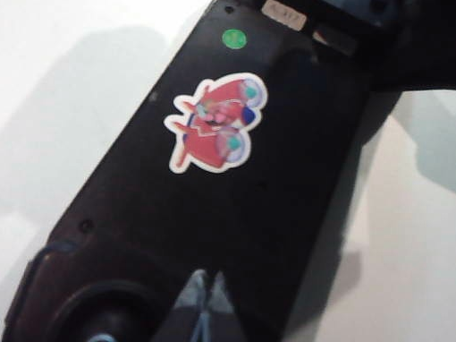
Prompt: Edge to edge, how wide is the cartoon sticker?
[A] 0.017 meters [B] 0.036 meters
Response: B

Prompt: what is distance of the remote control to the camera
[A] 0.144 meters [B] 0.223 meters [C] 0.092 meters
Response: A

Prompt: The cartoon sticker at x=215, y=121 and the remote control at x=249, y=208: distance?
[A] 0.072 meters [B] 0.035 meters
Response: B

